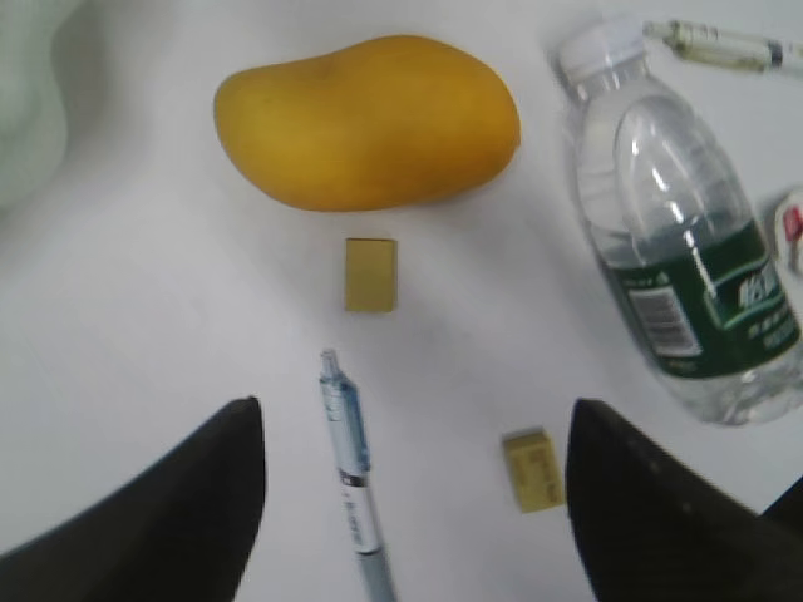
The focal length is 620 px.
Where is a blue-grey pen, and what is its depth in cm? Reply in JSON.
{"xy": [341, 398], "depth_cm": 28.1}
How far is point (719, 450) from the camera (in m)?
0.31
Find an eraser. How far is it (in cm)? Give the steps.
Position in the image: (369, 256)
Edges: (370, 240), (370, 311)
Size in pixels = 311 - 240 = 71 px
Physical size ≈ 3.2 cm
Distance = focal length * physical size / size in pixels = 620 * 3.2 / 71 = 27.9 cm
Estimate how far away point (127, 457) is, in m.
0.29
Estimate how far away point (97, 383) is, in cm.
28.0
